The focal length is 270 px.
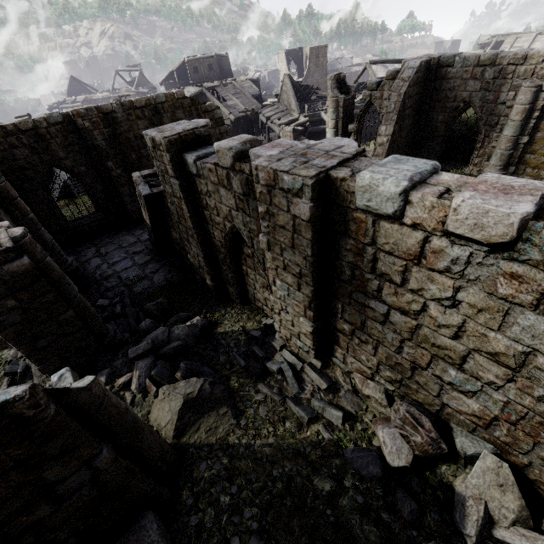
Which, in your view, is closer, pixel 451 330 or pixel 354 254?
pixel 451 330

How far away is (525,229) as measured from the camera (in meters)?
2.47

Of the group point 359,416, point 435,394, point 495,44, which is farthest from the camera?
point 495,44

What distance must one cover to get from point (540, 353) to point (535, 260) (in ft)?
3.71

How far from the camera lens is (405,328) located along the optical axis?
418 centimetres

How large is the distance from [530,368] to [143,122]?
59.4 ft

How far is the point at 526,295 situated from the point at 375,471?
3779 millimetres

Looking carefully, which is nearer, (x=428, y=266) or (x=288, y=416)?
(x=428, y=266)

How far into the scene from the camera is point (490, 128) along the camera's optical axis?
13.1m

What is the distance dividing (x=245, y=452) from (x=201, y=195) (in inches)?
240

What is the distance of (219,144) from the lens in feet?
17.8

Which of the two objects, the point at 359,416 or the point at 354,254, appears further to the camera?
the point at 359,416

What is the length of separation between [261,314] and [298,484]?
4849mm

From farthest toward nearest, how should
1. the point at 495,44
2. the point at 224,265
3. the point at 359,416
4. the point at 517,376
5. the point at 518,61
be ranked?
the point at 495,44 > the point at 518,61 > the point at 224,265 > the point at 359,416 > the point at 517,376

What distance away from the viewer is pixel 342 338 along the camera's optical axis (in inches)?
222

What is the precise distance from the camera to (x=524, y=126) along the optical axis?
12.0 meters

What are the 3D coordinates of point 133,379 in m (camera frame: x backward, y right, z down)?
(-6.61, -3.36, 2.61)

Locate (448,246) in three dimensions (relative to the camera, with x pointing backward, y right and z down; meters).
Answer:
(-3.07, 1.99, -0.29)

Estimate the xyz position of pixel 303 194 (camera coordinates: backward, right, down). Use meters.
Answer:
(-3.87, 0.44, -1.11)

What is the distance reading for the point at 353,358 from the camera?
5727 mm

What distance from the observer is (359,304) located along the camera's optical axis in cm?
470

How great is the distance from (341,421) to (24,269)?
7267 mm

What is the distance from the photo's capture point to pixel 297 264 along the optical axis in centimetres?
486
